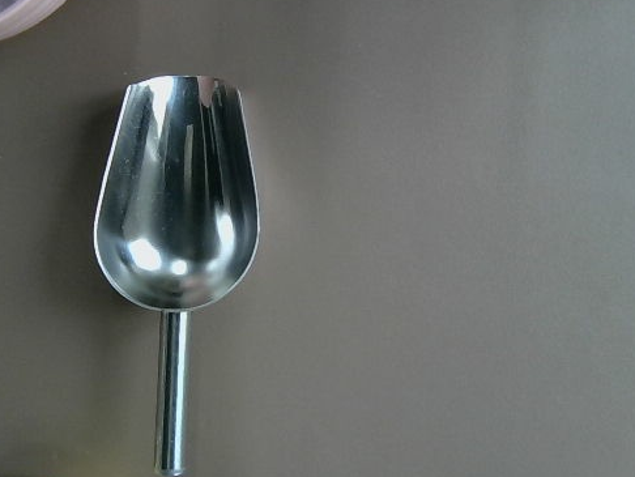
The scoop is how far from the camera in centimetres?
37.5 centimeters.
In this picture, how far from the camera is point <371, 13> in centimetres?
38.2 centimeters.
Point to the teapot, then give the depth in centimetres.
I don't see any teapot in this image.
